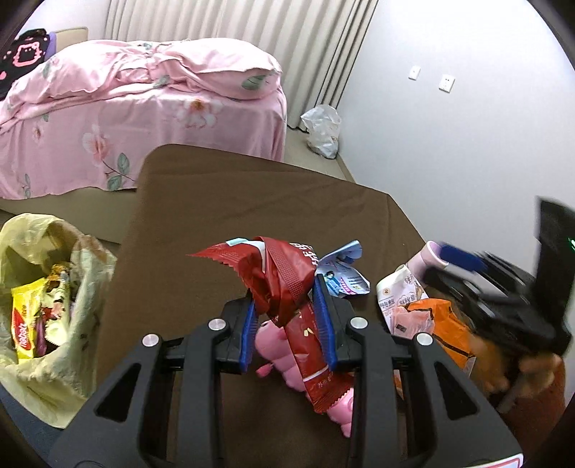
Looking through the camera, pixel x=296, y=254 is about 11.6 cm away.
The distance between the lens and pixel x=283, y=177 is 38.2 cm.
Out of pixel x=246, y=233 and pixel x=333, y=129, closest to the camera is pixel x=246, y=233.
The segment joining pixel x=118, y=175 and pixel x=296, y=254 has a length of 59.4 cm.
